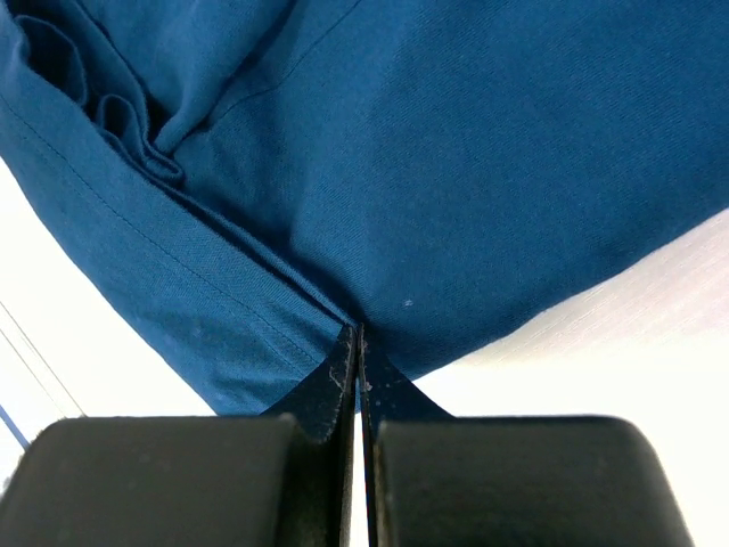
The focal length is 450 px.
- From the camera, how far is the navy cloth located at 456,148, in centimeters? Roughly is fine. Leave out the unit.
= 12
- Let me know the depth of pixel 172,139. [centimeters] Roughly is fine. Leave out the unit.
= 15
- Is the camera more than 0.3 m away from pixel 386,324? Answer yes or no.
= no
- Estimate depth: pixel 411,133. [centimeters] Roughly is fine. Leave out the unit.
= 12
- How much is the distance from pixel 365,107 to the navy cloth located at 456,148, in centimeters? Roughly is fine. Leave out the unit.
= 3
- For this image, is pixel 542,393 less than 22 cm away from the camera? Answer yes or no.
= yes
